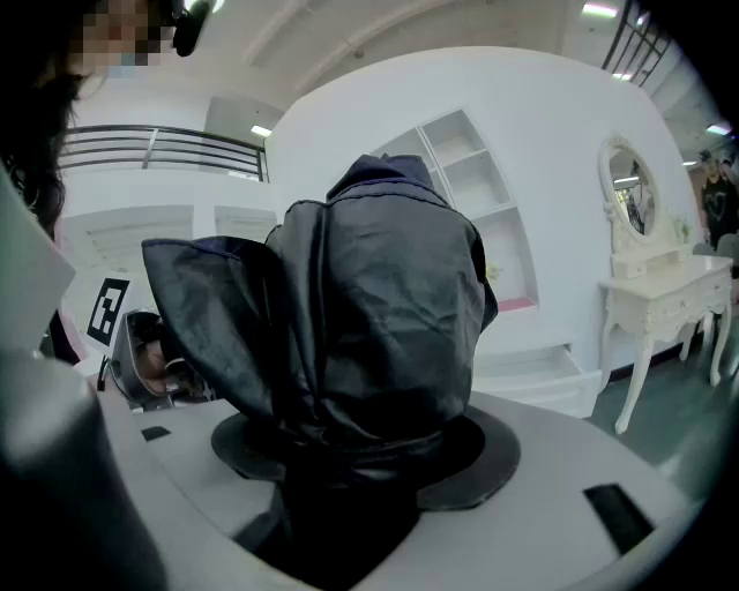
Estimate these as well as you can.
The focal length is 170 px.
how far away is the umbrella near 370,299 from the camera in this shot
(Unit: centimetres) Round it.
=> 7 centimetres
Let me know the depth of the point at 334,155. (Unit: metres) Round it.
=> 1.34 metres
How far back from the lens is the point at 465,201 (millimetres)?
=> 928 millimetres
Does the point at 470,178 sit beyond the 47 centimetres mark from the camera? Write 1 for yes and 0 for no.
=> 1
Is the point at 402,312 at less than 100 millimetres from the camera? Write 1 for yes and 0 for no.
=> 1
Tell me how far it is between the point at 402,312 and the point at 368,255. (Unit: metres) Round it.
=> 0.03 metres
